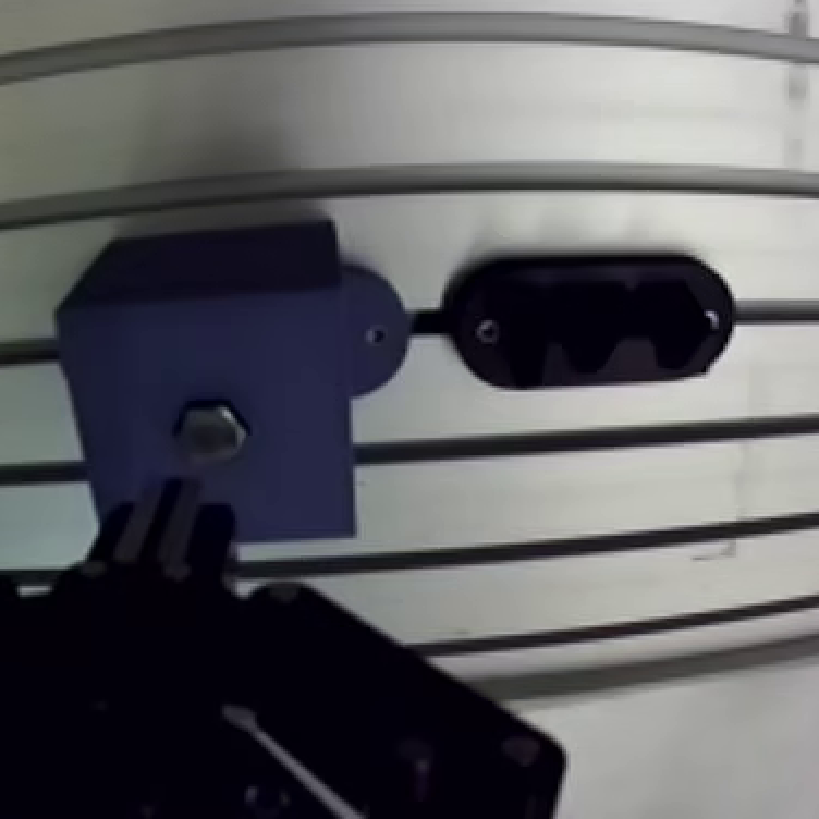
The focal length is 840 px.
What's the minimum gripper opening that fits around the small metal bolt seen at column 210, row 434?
Around 0.8 in, I'd say.
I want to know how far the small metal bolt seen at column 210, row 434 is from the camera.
That's 8.6 in.
